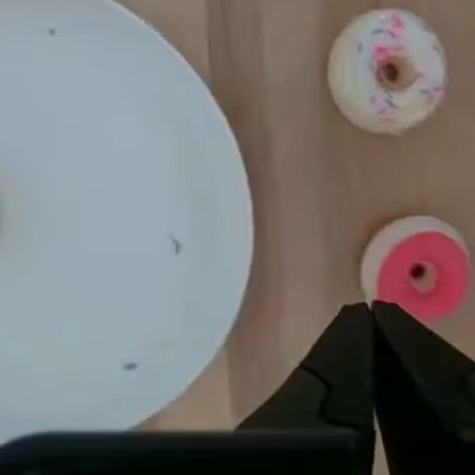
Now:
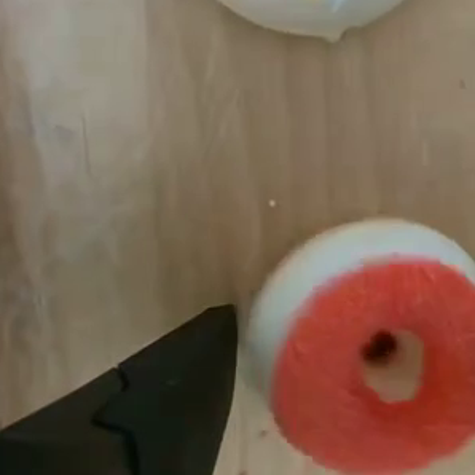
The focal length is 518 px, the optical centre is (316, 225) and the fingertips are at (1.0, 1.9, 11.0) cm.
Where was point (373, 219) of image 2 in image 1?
[414, 216]
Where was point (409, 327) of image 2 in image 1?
[430, 262]
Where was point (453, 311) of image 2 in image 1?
[448, 255]
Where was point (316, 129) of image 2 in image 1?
[390, 174]
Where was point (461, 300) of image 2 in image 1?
[451, 251]
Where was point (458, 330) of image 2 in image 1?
[450, 263]
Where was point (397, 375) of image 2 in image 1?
[425, 282]
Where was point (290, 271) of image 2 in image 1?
[380, 238]
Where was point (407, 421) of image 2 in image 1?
[429, 301]
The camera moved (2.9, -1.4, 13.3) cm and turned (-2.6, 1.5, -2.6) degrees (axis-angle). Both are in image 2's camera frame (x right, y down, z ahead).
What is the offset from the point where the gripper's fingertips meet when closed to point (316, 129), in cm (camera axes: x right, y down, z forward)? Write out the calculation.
Match in image 1: (390, 174)
Lens distortion: small
With the camera's turn undone = (390, 174) rotated by (2.6, -1.5, 2.6) degrees = (379, 153)
Disparity in x = 379 − 316 = 63 px
Pixels from centre = 379 − 316 = 63 px
Depth = (focal length × move right − pixels from centre × move ahead) / disparity = (518 × 2.9 − 63 × 13.3) / 63 = (1502.2 − 837.9) / 63 = 664.3 / 63 = 10.5 cm
Right of the camera = (x − centre x) × depth / focal length = (316 − 316) × 10.5 / 518 = 0.0 cm
Down from the camera = (y − centre y) × depth / focal length = (129 − 225) × 10.5 / 518 = -1.9 cm
Offset = (right, down, depth) − fingertips = (0.0, -1.9, 10.5) − (1.0, 1.9, 11.0) = (-1.0, -3.8, -0.5) cm
Between the fingers? no
